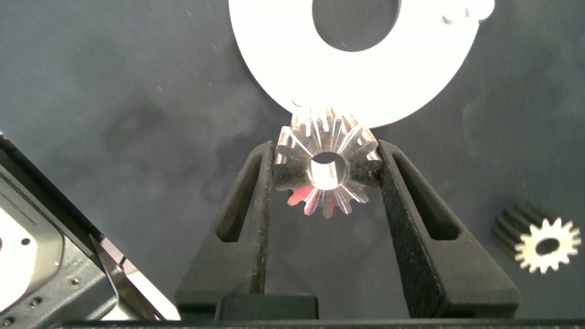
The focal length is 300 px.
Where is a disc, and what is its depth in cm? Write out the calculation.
Pixel: (273, 63)
Edges: (246, 64), (461, 64)
Apparent span = 461 - 246 = 215 px
Actual span ≈ 12.4 cm
Distance = focal length × actual span / apparent span = 300 × 12.4 / 215 = 17.3 cm
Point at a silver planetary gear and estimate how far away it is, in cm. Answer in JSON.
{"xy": [325, 169], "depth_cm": 12.3}
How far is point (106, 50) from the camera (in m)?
0.176
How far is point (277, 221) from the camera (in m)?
0.216
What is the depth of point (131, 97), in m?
0.186
